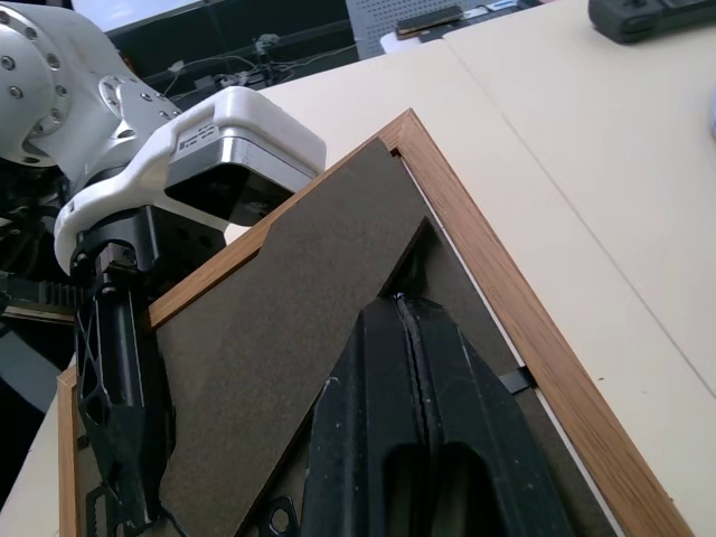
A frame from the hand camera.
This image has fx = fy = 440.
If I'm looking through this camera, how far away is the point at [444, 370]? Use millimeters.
roughly 71 mm
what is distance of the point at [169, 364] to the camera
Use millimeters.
roughly 137 mm
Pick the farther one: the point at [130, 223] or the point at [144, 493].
the point at [130, 223]
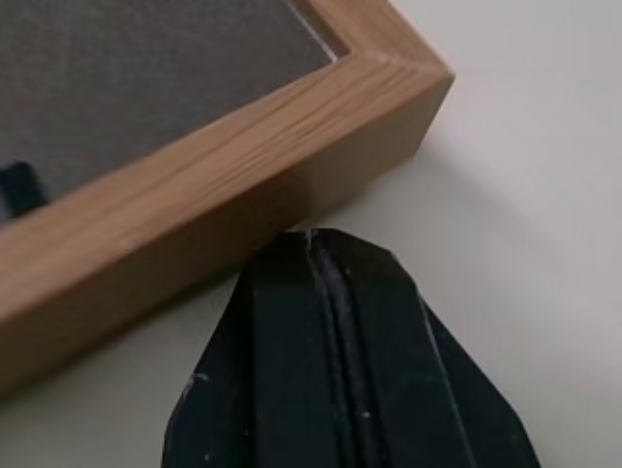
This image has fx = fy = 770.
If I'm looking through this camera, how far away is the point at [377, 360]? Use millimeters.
roughly 67 mm
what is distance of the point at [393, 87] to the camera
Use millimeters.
roughly 89 mm
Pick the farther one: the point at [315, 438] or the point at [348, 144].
the point at [348, 144]
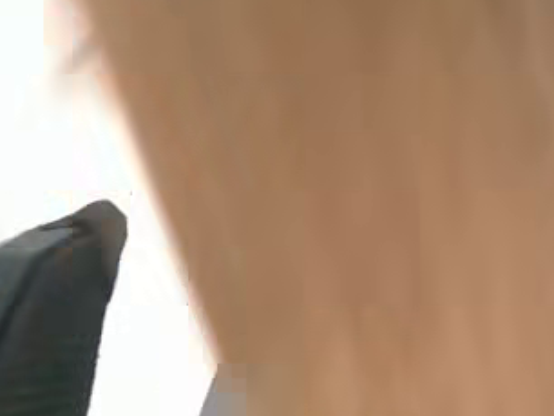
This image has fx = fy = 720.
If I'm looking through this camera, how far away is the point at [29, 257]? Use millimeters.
roughly 76 mm
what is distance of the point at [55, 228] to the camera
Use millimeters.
roughly 86 mm
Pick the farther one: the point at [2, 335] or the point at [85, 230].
the point at [85, 230]
